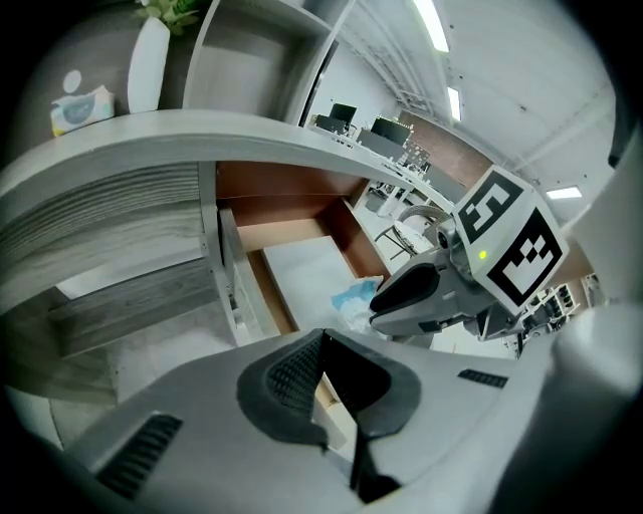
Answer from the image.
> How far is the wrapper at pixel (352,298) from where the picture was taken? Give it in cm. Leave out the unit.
17.7
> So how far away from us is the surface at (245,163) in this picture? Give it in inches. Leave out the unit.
3.8
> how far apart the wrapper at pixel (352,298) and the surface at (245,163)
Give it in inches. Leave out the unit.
6.8
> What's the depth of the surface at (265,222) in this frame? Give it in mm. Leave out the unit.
200
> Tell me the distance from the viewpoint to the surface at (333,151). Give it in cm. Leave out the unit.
9.5
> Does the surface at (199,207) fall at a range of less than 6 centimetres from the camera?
Nope
